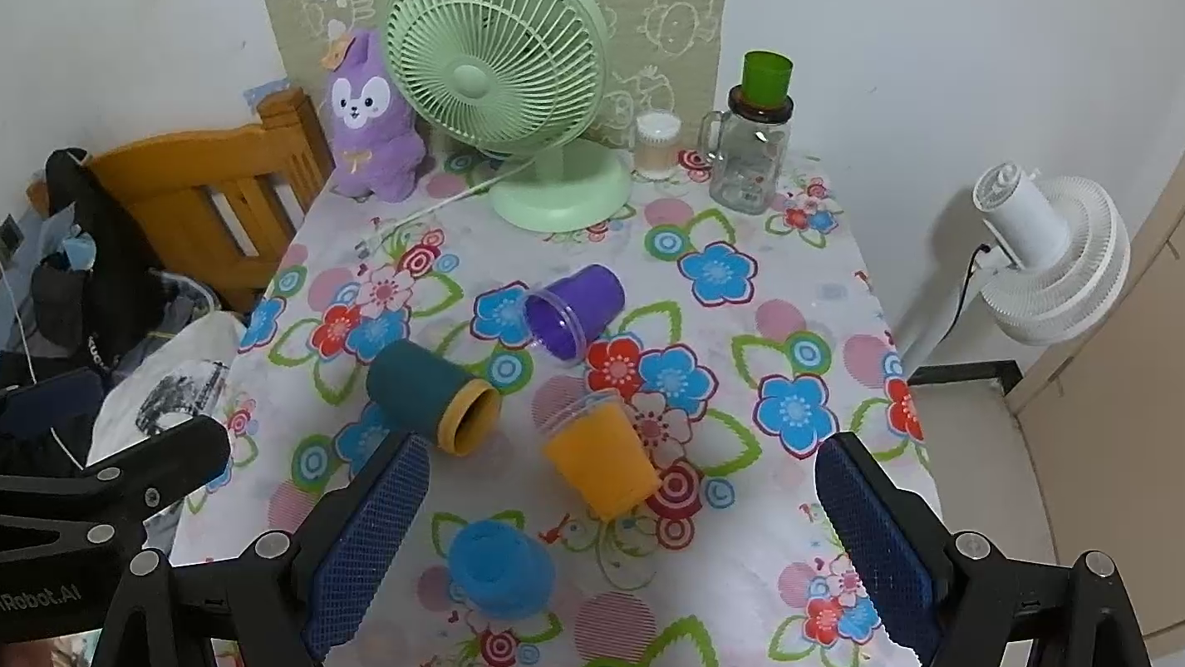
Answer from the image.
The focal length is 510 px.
<question>Leaving out the nearer of the blue cup at (502, 570) and the purple cup at (572, 310) to the camera, is the blue cup at (502, 570) the one left?
A. no
B. yes</question>
<answer>A</answer>
<question>First claim: the blue cup at (502, 570) is closer to the camera than the purple cup at (572, 310). Second claim: the purple cup at (572, 310) is closer to the camera than the blue cup at (502, 570). Which should be accepted, the first claim or the second claim?
A. the first claim
B. the second claim</question>
<answer>A</answer>
<question>From the camera's view, which side of the purple cup at (572, 310) faces away from the white fan at (1056, 273), right or left, so a sideways reach there won't hit the white fan at (1056, 273)?
A. right
B. left</question>
<answer>B</answer>
<question>If the white fan at (1056, 273) gets picked up only if it is not closer to the camera than the green desk fan at (493, 37), does the white fan at (1056, 273) get picked up?
A. no
B. yes</question>
<answer>B</answer>
<question>Which direction, right or left, must x grow across the image so that the blue cup at (502, 570) gets a larger x than the white fan at (1056, 273)?
A. left
B. right</question>
<answer>A</answer>
<question>Suppose the purple cup at (572, 310) and the green desk fan at (493, 37) traded containers that were each made to measure. Which would end up not fitting, the purple cup at (572, 310) or the green desk fan at (493, 37)?
A. the purple cup
B. the green desk fan</question>
<answer>B</answer>
